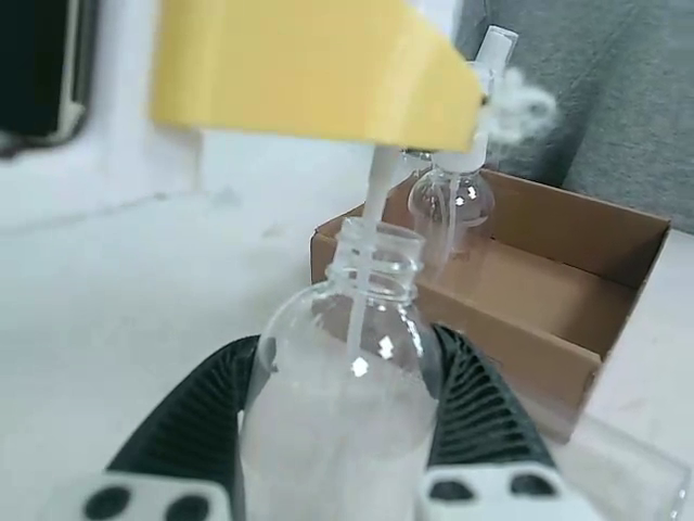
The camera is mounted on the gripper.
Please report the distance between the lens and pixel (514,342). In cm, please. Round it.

About 21 cm from the camera.

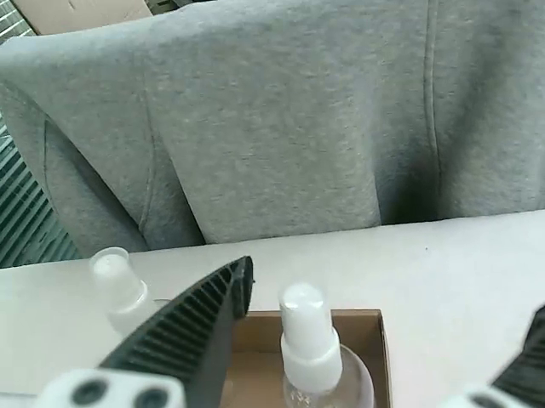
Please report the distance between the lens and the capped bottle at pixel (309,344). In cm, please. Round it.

About 14 cm from the camera.

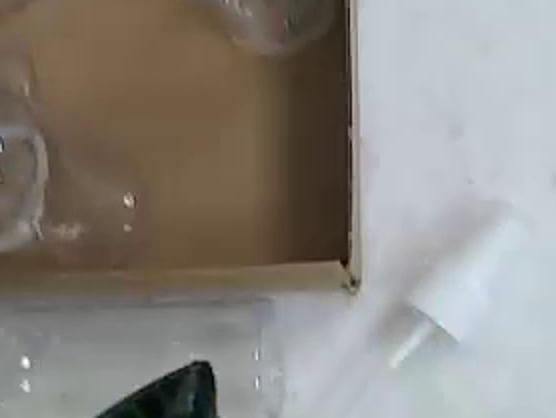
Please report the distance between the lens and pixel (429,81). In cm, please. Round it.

About 29 cm from the camera.

